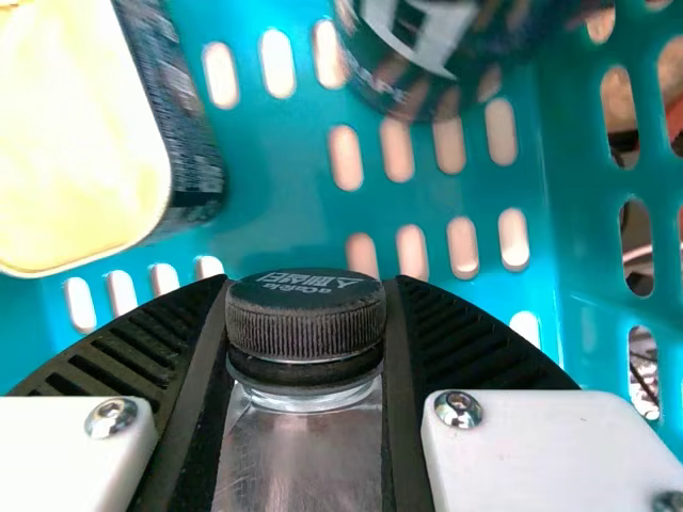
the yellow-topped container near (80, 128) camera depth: 9.8 centimetres.
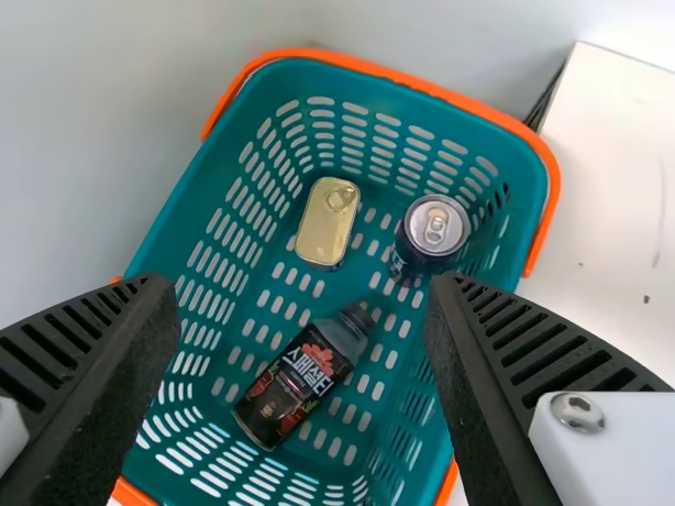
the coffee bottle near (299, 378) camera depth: 41.5 centimetres.
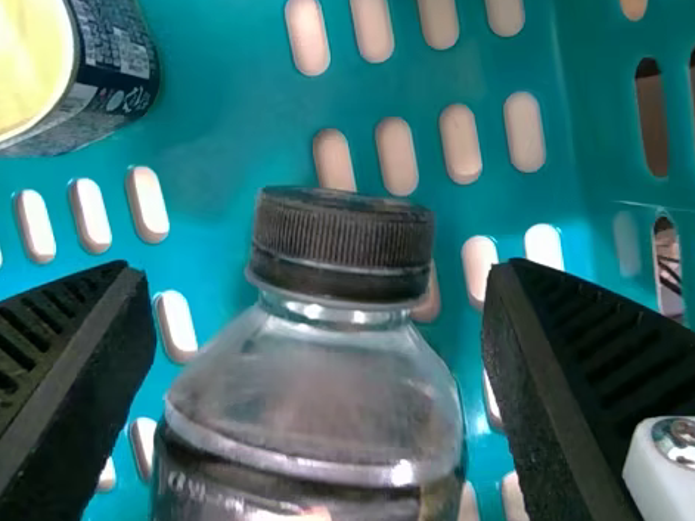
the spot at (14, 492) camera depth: 6.9 centimetres.
